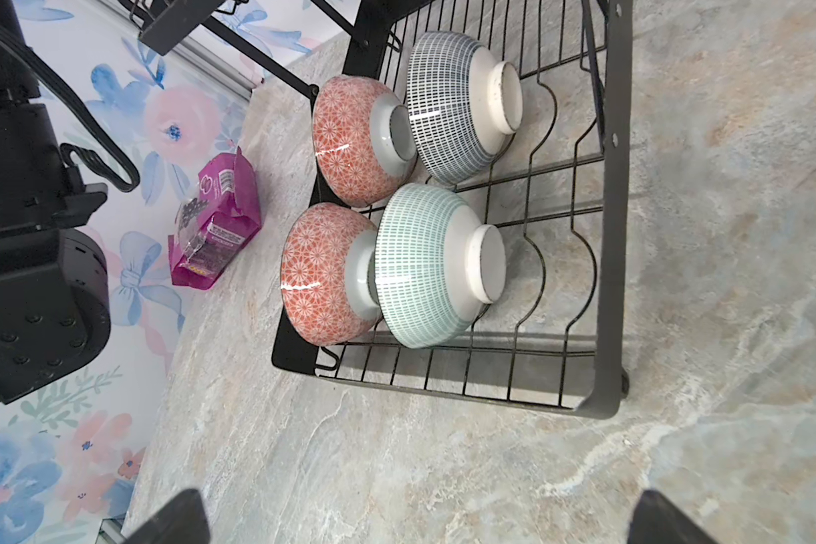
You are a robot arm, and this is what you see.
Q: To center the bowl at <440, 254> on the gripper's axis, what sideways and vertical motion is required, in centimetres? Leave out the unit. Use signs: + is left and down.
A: -0.8, 3.8
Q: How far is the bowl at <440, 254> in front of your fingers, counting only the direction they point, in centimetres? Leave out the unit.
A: 19.6
